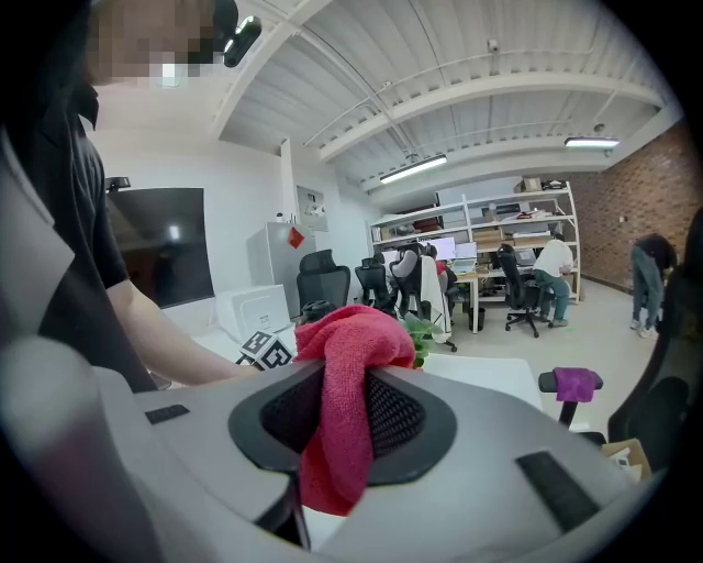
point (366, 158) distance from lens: 2.58 m
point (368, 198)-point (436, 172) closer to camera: Point (436, 172)
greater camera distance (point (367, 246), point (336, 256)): Point (367, 246)
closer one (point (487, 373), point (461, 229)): Point (487, 373)
